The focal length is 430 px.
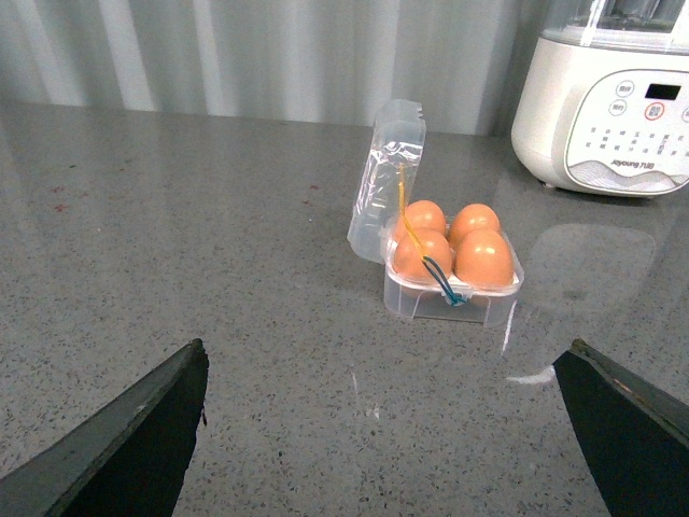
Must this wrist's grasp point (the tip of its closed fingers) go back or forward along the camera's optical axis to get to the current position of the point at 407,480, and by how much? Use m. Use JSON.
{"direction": "forward", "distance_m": 0.111}

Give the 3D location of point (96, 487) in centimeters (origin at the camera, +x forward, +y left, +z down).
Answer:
(6.1, 3.6, 3.2)

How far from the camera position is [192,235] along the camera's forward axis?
40.5 cm

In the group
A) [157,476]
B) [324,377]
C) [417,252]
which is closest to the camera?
[157,476]

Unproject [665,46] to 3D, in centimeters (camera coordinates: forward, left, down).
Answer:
(43.7, -33.0, -22.4)

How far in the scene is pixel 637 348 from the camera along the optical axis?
303 mm

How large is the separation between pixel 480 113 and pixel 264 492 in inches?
27.81

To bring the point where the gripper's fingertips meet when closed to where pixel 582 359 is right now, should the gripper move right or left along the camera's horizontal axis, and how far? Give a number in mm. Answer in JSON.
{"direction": "right", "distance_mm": 43}

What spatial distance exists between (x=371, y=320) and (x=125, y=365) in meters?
0.165

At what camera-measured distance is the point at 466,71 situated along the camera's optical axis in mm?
706

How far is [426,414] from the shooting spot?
0.247 meters

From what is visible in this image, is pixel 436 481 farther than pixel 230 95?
No

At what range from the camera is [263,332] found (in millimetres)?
298

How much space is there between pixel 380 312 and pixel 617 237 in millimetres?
294

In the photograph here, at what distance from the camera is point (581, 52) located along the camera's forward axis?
456 mm

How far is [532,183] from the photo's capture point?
563mm

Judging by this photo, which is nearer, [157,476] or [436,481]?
[157,476]

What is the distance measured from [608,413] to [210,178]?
509 mm

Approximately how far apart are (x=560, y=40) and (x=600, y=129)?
115 mm

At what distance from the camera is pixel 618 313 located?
0.336 meters

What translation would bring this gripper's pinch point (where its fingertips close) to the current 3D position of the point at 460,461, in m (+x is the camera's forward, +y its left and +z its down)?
(0.121, -0.052, 0.081)

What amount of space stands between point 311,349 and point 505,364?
0.129 metres

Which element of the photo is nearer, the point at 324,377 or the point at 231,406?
the point at 231,406

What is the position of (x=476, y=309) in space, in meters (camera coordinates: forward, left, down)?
(0.306, -0.095, 0.032)

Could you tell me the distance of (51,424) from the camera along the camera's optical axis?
0.753ft

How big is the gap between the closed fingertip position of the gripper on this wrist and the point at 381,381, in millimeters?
172

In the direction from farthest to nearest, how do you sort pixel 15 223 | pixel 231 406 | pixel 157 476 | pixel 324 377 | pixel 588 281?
pixel 15 223 > pixel 588 281 > pixel 324 377 > pixel 231 406 > pixel 157 476
